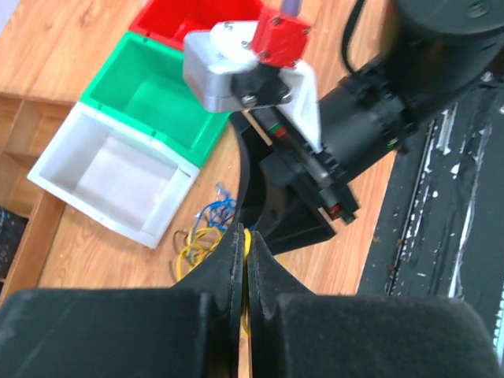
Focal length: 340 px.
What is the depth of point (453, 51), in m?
0.144
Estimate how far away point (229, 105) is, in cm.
15.8
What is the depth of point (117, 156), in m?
0.508
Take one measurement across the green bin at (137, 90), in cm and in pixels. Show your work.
Physical size ≈ 18.3 cm
Edges: (106, 62), (223, 128)
Size in the image = sqrt((223 - 106)^2 + (128 - 62)^2) = 134 px
